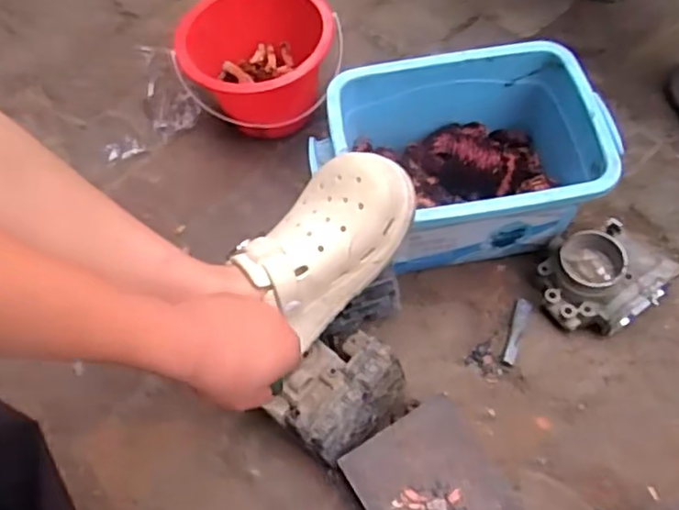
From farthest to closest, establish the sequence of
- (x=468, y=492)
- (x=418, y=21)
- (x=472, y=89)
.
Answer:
(x=418, y=21) → (x=472, y=89) → (x=468, y=492)

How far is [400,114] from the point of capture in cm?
73.7

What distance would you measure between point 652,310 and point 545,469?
0.678 ft

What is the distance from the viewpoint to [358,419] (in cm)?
60.1

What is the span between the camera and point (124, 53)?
93.0 cm

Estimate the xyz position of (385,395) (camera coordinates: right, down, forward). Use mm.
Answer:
(44, 134, 625)

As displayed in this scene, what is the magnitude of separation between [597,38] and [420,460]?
0.616 m

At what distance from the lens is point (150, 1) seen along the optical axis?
998mm

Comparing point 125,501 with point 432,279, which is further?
point 432,279

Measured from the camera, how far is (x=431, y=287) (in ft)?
2.402

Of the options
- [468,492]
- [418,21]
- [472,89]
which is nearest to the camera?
[468,492]

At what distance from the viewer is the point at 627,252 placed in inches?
26.77

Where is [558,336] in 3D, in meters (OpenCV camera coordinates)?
(0.231, 0.086, 0.691)

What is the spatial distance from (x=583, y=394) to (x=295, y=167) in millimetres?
428

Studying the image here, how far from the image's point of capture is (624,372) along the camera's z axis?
0.666 metres

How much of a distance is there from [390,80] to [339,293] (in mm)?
251

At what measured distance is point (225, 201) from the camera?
81.9cm

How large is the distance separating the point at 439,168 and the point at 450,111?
0.274ft

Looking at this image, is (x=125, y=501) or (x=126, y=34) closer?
(x=125, y=501)

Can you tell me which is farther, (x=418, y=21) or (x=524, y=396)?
(x=418, y=21)

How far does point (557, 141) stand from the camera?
0.793 meters

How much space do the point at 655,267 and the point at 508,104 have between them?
0.236 m

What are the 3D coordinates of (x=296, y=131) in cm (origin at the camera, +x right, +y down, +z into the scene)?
(-5.5, -15.8, 83.8)
